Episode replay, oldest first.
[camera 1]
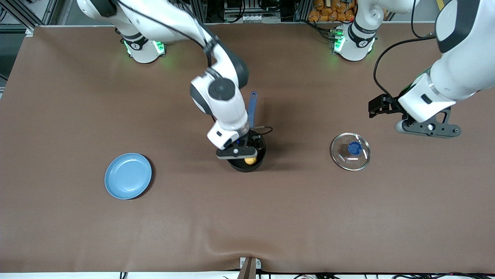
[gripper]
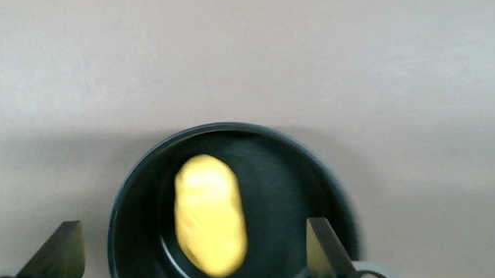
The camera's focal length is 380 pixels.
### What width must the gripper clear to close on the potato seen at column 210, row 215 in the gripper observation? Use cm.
About 5.3 cm.

